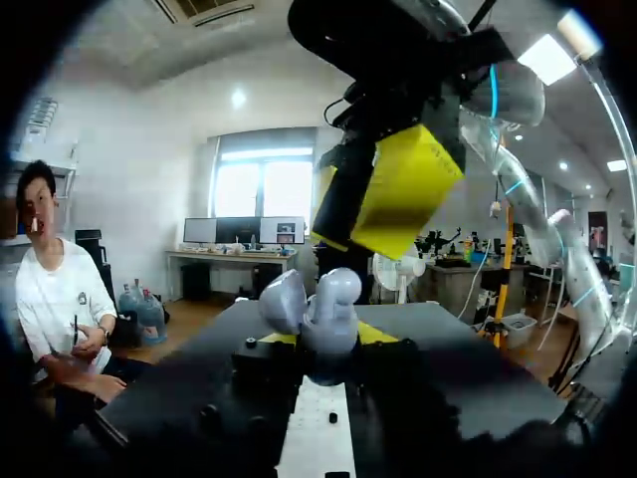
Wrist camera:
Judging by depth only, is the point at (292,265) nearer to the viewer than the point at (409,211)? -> No.
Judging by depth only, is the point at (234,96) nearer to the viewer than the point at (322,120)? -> Yes.
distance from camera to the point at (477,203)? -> 2.65 m.
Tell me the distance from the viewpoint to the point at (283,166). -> 2.90 m.
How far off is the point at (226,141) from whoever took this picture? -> 2.82 m.
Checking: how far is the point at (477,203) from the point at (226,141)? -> 4.12 m.
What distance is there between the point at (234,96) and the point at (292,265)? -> 2.19 m.
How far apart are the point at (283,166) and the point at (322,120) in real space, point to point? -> 0.89 m.
